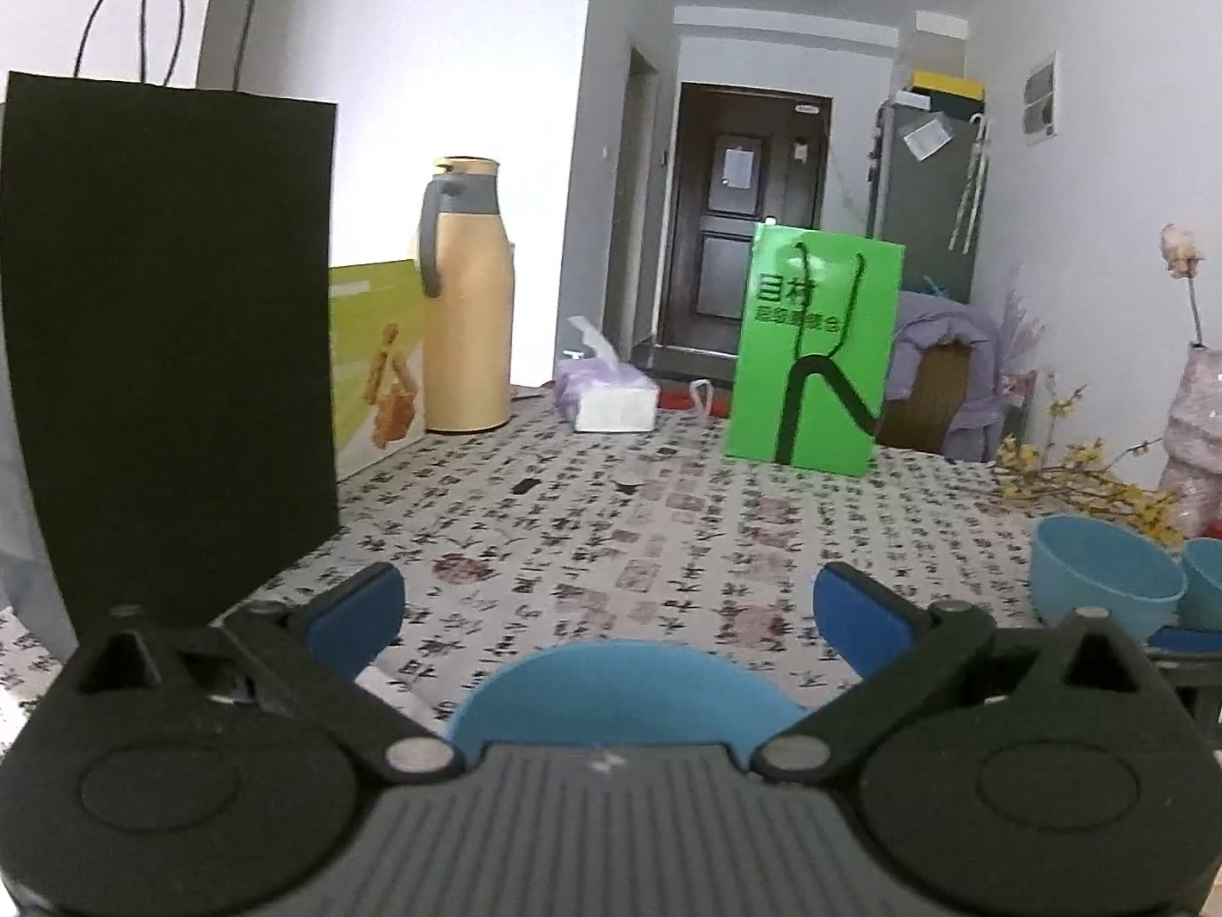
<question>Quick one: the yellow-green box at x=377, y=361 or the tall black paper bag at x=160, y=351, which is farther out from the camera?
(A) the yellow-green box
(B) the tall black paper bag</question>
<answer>A</answer>
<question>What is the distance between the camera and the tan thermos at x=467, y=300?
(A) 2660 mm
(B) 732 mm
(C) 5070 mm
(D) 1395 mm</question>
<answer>B</answer>
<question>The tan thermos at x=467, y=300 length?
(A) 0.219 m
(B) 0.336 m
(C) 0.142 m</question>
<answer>B</answer>
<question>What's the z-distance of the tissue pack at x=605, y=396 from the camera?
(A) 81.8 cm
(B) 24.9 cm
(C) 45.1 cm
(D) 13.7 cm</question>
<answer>A</answer>
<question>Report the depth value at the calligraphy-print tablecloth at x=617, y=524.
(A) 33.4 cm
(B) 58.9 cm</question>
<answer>B</answer>
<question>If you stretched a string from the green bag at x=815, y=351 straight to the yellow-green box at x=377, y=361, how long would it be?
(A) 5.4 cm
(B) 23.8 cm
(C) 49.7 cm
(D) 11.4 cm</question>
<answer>C</answer>
